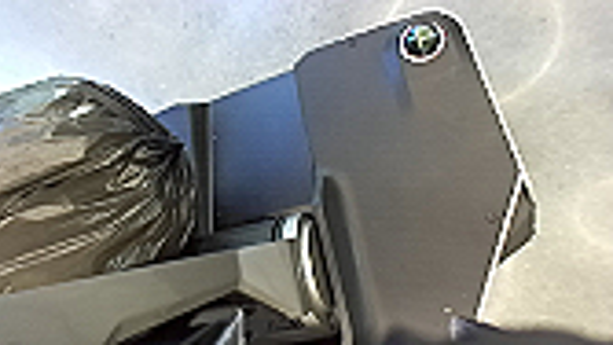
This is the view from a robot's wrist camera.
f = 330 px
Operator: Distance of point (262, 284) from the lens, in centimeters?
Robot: 28.7
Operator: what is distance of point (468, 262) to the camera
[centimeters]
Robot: 36.4
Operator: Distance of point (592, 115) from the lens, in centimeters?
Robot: 57.3
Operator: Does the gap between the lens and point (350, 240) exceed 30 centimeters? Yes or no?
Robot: yes
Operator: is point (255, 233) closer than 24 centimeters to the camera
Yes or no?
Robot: no
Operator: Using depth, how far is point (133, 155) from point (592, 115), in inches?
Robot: 28.0
